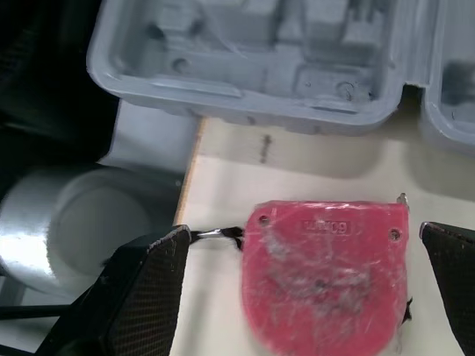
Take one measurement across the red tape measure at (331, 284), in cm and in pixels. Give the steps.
True size ≈ 5.5 cm
Opposite edges: (241, 284), (405, 285)
Apparent size = sqrt((405 - 241)^2 + (285 - 284)^2) = 164 px
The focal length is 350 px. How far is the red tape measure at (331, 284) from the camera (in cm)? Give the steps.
Distance from the camera = focal length * true size / apparent size = 350 * 5.5 / 164 = 11.7 cm
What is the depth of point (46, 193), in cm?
19.9
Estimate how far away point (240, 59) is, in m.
0.134
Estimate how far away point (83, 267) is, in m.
0.210
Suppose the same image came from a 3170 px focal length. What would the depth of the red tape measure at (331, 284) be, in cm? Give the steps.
Distance from the camera = focal length * true size / apparent size = 3170 * 5.5 / 164 = 106.3 cm
